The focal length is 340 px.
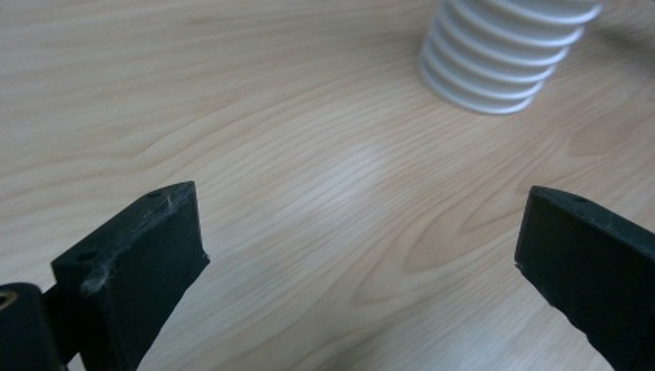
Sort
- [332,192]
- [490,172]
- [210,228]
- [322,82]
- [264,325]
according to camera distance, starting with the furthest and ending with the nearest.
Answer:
1. [322,82]
2. [490,172]
3. [332,192]
4. [210,228]
5. [264,325]

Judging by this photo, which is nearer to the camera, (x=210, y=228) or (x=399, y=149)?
(x=210, y=228)

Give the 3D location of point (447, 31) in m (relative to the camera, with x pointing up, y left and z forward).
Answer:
(0.096, -0.075, 0.208)

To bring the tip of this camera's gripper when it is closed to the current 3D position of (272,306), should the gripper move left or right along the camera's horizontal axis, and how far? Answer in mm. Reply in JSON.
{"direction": "left", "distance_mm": 31}

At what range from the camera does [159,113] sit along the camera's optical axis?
7.29 inches

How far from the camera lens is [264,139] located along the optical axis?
0.184m

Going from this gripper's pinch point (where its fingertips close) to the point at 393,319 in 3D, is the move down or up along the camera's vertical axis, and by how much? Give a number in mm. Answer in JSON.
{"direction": "down", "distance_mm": 47}

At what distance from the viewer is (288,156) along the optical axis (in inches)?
7.04

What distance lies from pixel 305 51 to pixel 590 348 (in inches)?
9.08

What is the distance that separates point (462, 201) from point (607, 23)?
1.073 feet

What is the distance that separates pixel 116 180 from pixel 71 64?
0.099 meters

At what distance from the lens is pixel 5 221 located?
13.8 centimetres

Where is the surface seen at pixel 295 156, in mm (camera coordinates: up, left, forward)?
(15, 17, 180)

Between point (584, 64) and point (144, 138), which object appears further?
point (584, 64)

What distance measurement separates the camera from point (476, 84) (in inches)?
8.34

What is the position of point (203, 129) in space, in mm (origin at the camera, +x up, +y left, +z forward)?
(31, 68, 183)

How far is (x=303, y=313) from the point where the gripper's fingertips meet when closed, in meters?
0.051

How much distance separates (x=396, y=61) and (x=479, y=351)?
0.197m

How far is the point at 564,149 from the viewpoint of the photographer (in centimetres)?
21.6

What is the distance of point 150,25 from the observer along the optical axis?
9.22 inches

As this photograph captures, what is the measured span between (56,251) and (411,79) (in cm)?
22.2

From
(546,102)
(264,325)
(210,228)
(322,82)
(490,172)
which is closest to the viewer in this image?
(264,325)

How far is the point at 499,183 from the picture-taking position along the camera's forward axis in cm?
18.9

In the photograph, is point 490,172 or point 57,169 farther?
point 490,172

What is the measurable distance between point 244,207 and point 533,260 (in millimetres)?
117

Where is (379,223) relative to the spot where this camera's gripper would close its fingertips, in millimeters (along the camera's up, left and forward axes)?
(-11, -15, 49)

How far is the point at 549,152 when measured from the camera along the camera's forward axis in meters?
0.211
